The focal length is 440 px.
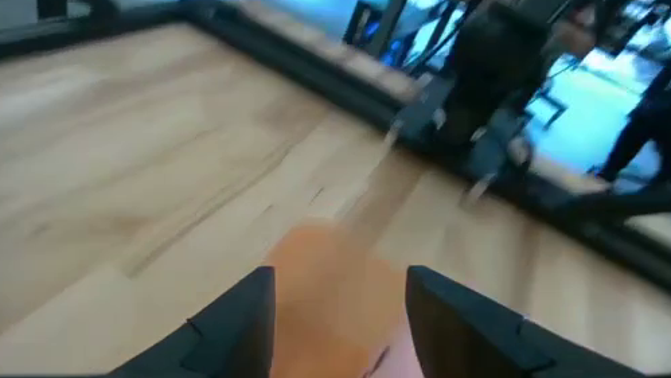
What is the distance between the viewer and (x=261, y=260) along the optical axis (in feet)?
0.99

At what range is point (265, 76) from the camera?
0.52 meters

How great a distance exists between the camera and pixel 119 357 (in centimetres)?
21.8

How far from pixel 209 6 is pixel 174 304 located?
44.9 centimetres

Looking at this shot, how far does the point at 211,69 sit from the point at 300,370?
356 mm

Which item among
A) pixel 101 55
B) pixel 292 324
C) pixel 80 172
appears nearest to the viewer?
pixel 292 324

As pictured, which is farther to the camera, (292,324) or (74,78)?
(74,78)

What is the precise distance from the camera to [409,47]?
2.53 metres

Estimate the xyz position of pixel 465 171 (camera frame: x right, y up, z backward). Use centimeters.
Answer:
(13.6, 1.8, -46.6)

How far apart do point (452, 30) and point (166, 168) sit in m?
2.62

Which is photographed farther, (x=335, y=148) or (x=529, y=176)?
(x=529, y=176)

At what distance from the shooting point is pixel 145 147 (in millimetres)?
348

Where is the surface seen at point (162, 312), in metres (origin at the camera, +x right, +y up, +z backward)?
(-0.101, -0.072, -0.245)

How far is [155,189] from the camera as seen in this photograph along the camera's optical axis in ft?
1.04

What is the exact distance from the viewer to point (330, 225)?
1.165ft

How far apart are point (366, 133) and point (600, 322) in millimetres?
282

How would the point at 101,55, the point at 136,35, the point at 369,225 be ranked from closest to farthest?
1. the point at 369,225
2. the point at 101,55
3. the point at 136,35

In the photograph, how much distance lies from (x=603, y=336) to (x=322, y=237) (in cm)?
27.1

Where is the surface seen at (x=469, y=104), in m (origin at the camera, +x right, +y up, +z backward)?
(0.136, 0.086, -0.457)

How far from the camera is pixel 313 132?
0.46m

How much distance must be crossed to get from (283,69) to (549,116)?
10.493ft

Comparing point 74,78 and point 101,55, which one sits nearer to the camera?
point 74,78

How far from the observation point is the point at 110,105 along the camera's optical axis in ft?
1.23
